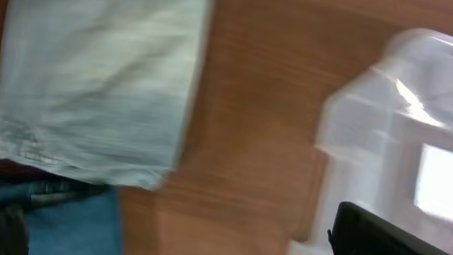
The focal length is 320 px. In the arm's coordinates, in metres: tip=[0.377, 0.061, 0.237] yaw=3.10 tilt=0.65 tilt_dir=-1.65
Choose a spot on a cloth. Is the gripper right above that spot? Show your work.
Cloth: pixel (107, 13)
Where the gripper would land: (175, 186)
Error right in the image ~ -0.071 m
Error up in the image ~ 0.168 m
Image right, in the arm's axes = (cos(yaw), sin(yaw)) = (cos(3.10), sin(3.10)) = (-0.999, 0.042)
Image up, in the arm's axes = (-sin(yaw), cos(yaw)) = (-0.042, -0.999)
Move = error right * image right + error up * image up = -0.071 * (-0.999, 0.042) + 0.168 * (-0.042, -0.999) = (0.064, -0.171) m
Goal = tip + move = (0.377, 0.061) + (0.064, -0.171) = (0.441, -0.110) m
Length of the move = sqrt(0.064**2 + (-0.171)**2) = 0.183 m
Lined up (within 0.02 m)? 0.183 >= 0.02, so no
